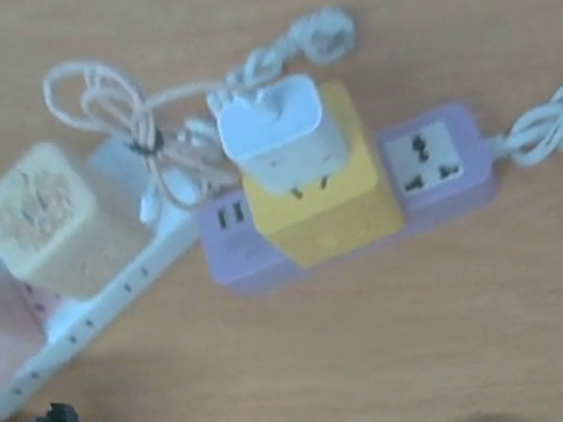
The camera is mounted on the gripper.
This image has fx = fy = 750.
After trading the spots of the purple power strip at (436, 154) and the yellow cube socket at (330, 217), which way would the purple power strip at (436, 154) have moved in the picture, right or left?
=> Left
With y measured upward from the image's bottom edge, is the y of the white plug adapter at (280, 135) greater than the y of the yellow cube socket at (330, 217)?
=> Yes
If the purple power strip at (436, 154) is struck on the side facing away from the white plug adapter at (280, 135), which way does it get knocked from the camera's view, left or right?
=> Left
In a coordinate system for this image where y increases upward, would the yellow cube socket at (330, 217) get a higher y value than the white plug adapter at (280, 135)?
=> No
